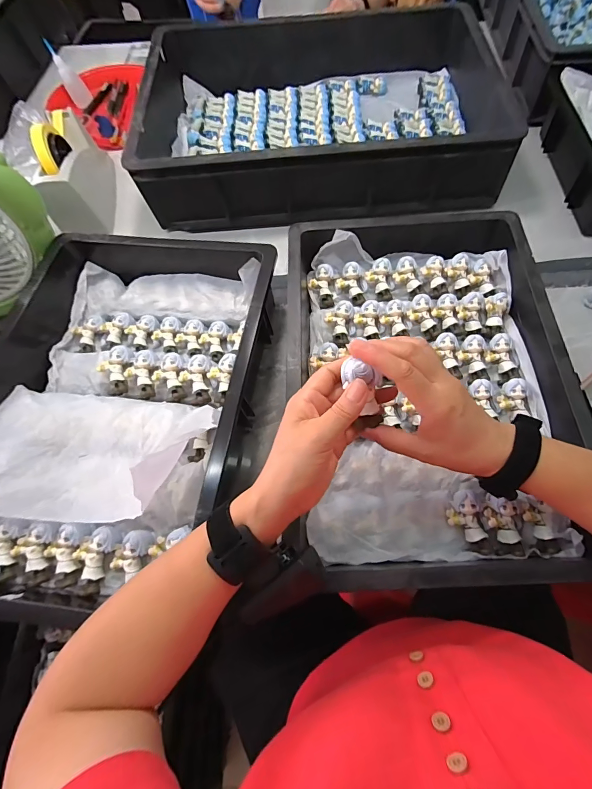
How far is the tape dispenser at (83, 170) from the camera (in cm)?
60.4
